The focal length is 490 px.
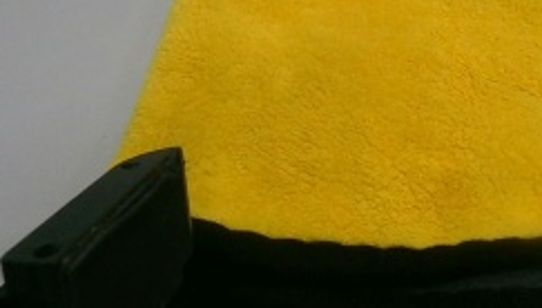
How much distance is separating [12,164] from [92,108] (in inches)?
1.20

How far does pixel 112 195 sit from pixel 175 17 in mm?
129

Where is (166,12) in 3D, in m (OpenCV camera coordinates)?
(-0.043, -0.060, 0.213)

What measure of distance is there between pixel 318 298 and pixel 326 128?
5.4 cm

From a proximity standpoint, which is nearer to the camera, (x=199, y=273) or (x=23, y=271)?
(x=23, y=271)

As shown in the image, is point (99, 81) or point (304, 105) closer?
point (304, 105)

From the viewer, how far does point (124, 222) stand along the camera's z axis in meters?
0.08

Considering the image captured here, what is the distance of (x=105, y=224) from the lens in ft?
0.24

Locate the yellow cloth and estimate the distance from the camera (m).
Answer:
[425, 115], 0.159 m

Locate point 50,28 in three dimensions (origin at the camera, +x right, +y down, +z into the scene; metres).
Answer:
(-0.087, -0.051, 0.209)

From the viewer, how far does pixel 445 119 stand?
157 mm

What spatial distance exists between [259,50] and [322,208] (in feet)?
0.23

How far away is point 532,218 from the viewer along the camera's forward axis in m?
0.13

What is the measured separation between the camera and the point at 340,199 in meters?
0.14

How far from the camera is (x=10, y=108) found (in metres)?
0.18

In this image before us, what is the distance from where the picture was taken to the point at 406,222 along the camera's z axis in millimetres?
137

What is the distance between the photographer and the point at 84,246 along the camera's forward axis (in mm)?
67

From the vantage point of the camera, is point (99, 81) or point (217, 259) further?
point (99, 81)
